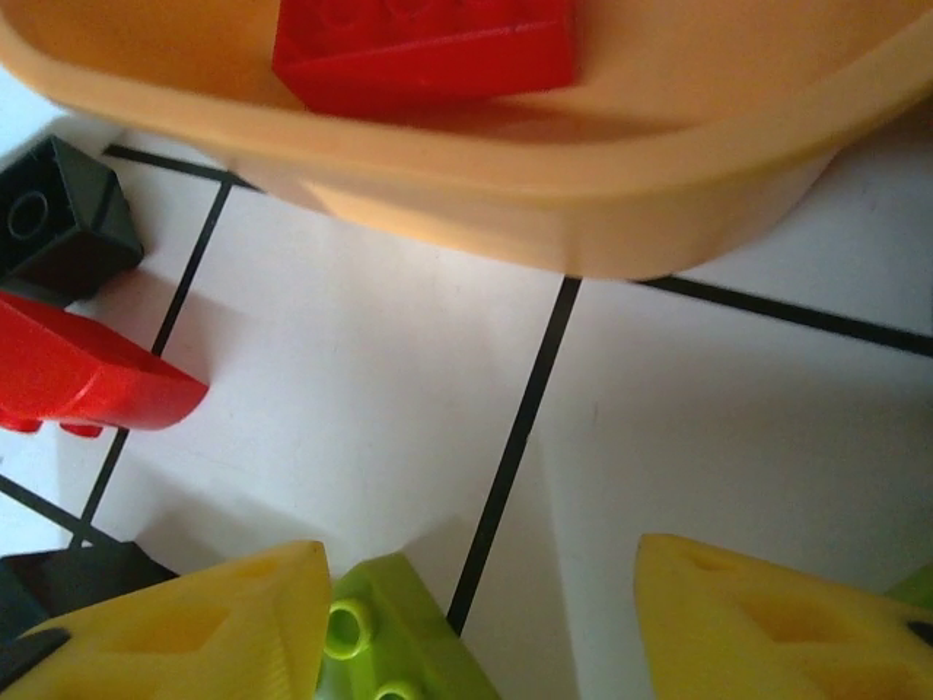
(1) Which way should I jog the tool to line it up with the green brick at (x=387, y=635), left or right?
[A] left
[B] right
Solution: A
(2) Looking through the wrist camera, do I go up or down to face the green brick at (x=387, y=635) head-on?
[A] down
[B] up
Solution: A
